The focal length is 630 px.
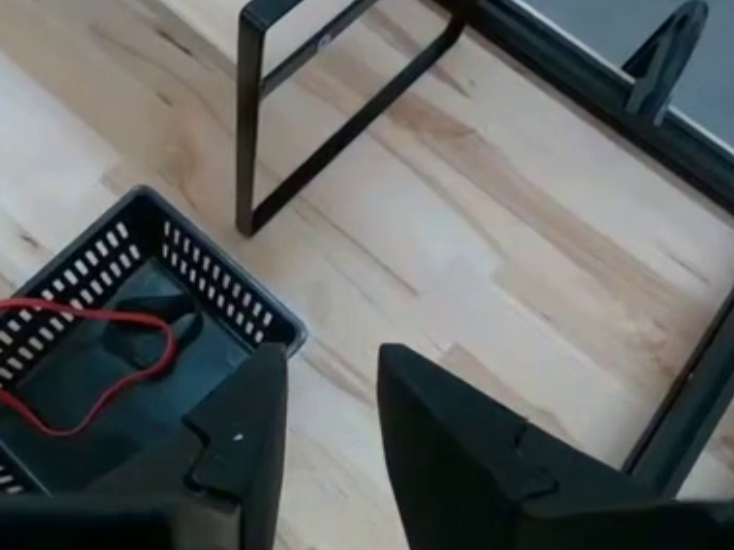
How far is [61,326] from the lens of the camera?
30.5cm

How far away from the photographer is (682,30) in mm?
417

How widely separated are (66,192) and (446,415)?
0.327m

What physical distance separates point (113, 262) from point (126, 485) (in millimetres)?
276

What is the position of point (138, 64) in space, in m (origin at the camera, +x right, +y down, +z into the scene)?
(-0.144, -0.133, 0.377)

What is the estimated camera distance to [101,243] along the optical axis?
29.3 centimetres

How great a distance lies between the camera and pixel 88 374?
31.1 centimetres

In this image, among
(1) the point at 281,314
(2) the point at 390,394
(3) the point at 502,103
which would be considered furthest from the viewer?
(3) the point at 502,103

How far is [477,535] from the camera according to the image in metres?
0.069

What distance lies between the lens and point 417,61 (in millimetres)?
415

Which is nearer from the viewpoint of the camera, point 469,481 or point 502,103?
point 469,481

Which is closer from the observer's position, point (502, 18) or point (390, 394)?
point (390, 394)

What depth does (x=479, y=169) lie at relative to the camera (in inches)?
15.77

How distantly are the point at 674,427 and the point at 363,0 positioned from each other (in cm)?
27.0

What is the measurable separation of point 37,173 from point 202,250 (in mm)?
128

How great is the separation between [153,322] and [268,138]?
5.29 inches

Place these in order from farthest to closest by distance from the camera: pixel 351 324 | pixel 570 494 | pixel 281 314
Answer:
pixel 351 324 > pixel 281 314 > pixel 570 494

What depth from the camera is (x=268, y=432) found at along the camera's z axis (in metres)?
0.076

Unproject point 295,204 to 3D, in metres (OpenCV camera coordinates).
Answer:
(-0.043, -0.042, 0.369)

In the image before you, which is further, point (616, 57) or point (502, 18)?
point (616, 57)

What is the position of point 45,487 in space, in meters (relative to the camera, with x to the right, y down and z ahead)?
(-0.158, 0.105, 0.291)

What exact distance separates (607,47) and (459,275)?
1447 millimetres

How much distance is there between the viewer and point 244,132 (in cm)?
24.8
